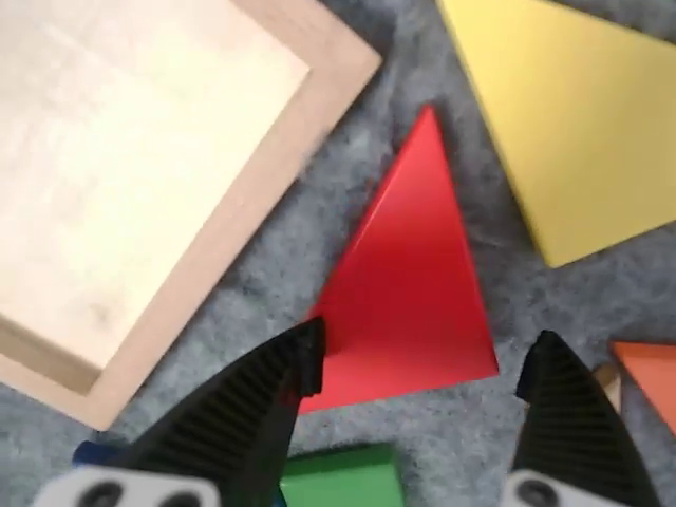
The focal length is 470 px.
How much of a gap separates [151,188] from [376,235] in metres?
0.052

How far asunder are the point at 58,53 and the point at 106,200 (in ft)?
0.103

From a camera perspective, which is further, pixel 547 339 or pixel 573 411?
pixel 547 339

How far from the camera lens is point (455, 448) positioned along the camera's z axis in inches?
5.69

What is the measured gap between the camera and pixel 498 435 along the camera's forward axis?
0.467 ft

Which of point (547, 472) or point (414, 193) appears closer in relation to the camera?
point (547, 472)

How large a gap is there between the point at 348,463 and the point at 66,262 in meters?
0.094

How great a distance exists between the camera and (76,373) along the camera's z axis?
0.127m

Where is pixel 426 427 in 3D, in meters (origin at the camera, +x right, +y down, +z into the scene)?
(0.023, 0.051, 0.141)

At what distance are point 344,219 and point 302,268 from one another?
1.7cm

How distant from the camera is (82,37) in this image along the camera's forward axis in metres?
0.095

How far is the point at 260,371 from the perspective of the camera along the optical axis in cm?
10.0

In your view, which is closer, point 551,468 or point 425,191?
point 551,468

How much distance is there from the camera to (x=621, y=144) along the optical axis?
9.5cm

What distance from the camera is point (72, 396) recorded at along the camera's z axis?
12.5 centimetres

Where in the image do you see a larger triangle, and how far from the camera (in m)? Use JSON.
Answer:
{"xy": [570, 117], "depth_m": 0.093}

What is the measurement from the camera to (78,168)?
0.348 feet

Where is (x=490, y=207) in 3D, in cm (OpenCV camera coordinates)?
(3.3, -1.1, 11.1)
